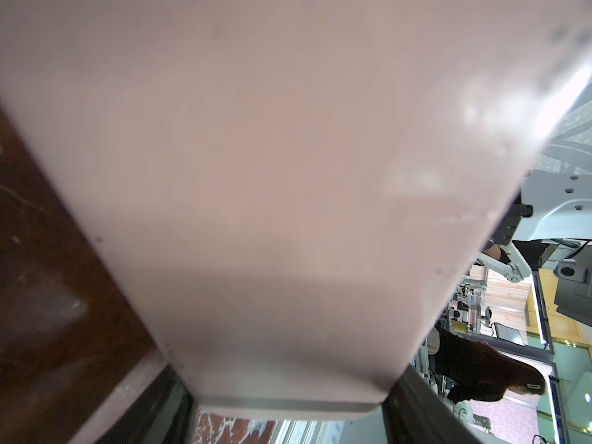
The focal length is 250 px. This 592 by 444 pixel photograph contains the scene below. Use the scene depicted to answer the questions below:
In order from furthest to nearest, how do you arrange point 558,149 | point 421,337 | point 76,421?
point 558,149 → point 76,421 → point 421,337

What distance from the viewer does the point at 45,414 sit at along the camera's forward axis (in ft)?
0.253

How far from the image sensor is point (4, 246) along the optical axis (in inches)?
2.70

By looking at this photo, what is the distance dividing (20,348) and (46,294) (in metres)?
0.015

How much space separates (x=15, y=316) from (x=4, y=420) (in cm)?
2.8

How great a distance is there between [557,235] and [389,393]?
1.047ft

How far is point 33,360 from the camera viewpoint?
0.244 ft

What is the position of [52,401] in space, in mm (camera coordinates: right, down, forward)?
(-79, 55, 78)

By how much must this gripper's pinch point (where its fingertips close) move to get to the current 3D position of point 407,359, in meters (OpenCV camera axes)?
(0.032, -0.016, -0.028)

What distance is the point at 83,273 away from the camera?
0.275ft

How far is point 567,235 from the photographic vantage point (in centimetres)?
27.2

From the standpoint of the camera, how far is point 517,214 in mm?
275

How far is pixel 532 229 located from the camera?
277 millimetres

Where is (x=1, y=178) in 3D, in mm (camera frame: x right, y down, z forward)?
(-83, -12, 67)

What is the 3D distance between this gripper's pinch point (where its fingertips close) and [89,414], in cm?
7.3

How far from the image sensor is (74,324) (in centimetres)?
8.2

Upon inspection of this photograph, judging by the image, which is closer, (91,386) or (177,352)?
(177,352)

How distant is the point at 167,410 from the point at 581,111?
72.3cm

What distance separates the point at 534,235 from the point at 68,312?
1.285 feet

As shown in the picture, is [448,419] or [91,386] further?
[91,386]

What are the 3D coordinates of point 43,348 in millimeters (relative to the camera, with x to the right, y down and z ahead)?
(-80, 37, 76)

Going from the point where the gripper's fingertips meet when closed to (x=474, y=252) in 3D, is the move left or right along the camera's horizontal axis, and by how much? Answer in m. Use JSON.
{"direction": "right", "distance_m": 0.035}

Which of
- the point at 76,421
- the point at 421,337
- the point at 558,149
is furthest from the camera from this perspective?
the point at 558,149

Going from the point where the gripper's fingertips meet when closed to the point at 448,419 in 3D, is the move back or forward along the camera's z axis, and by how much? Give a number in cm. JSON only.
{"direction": "back", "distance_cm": 3.1}

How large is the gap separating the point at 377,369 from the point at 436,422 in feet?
0.056

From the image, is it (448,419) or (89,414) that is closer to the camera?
(448,419)

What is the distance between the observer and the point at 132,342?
98 millimetres
